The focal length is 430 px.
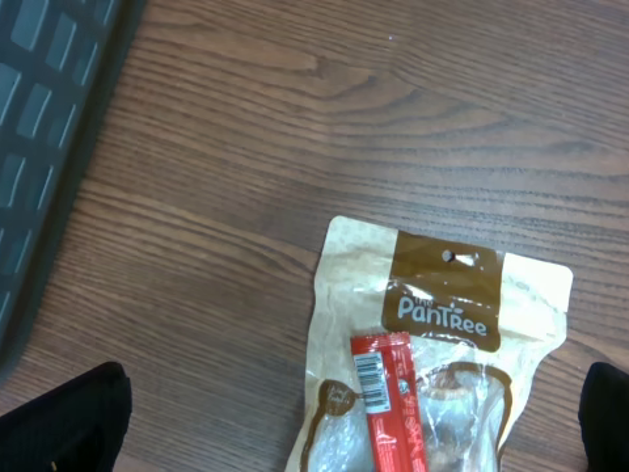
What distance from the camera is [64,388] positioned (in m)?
0.077

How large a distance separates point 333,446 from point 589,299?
0.603ft

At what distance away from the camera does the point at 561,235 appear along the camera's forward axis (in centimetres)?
26.0

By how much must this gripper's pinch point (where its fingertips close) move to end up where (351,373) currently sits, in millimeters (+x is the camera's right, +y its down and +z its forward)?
(15, 47, 154)

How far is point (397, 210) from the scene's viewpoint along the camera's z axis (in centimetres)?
27.1

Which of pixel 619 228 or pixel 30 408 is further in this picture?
pixel 619 228

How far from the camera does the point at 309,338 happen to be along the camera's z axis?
0.264m

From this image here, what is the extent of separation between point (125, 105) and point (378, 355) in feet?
0.750

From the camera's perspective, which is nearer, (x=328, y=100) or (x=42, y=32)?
(x=42, y=32)

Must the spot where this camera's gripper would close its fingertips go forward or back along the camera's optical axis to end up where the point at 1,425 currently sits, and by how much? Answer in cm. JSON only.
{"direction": "back", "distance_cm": 2.9}

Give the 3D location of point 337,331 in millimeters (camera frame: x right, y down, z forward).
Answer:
(14, 56, 253)

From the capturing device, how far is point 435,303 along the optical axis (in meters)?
0.248

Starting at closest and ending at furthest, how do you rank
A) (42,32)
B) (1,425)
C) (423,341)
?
1. (1,425)
2. (42,32)
3. (423,341)

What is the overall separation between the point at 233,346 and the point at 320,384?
6.1 cm

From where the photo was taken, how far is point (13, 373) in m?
0.290

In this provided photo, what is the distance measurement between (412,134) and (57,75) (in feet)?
0.652

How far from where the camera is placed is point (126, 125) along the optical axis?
29.0 centimetres

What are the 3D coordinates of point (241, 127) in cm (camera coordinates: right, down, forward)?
(-4.7, -7.1, 28.3)

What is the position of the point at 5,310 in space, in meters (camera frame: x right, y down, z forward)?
(-0.171, 0.041, 0.248)

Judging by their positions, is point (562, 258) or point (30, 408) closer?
point (30, 408)

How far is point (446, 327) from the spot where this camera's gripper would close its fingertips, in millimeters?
163

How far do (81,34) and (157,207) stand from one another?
105 millimetres

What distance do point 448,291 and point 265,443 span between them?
15.1 cm

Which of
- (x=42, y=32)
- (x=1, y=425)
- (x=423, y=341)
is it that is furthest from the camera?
(x=423, y=341)

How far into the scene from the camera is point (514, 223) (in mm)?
263

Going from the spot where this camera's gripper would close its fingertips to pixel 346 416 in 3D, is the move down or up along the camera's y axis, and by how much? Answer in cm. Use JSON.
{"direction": "down", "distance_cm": 7.2}

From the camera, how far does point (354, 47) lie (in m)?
0.278
